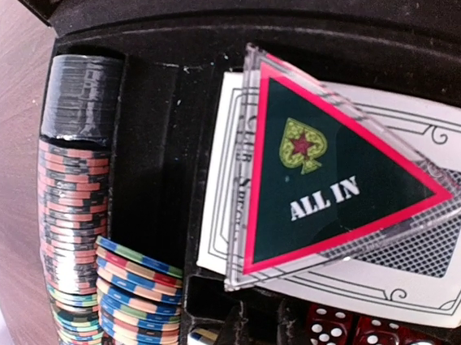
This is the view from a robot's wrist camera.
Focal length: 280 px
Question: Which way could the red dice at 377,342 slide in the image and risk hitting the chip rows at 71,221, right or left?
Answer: left

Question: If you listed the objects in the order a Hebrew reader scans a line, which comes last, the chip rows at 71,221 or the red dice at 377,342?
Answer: the chip rows

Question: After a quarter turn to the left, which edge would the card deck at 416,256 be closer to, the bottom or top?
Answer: top

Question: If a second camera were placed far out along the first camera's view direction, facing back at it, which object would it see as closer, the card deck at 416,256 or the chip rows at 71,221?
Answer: the chip rows

